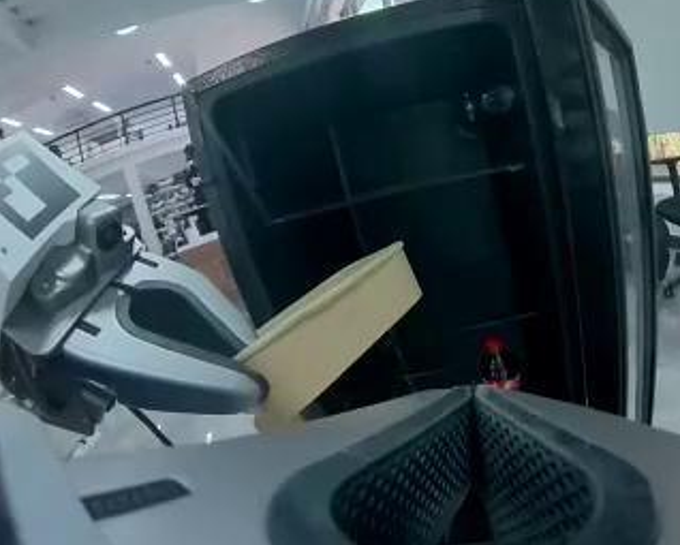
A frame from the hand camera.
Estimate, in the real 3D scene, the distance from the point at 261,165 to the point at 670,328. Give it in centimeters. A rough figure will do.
The real-world distance between the point at 261,165 and the point at 670,328 is approximately 145 cm.

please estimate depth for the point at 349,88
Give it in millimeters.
The distance between the lens and the point at 349,88 is 310 mm.

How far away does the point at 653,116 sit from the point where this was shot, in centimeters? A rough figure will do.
From the lens, the point at 653,116 is about 114 cm away.

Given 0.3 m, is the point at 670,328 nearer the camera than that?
No.

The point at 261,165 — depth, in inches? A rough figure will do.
The point at 261,165 appears at a camera distance of 15 in.

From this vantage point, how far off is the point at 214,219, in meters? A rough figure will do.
The point at 214,219 has a depth from the camera of 0.36 m.

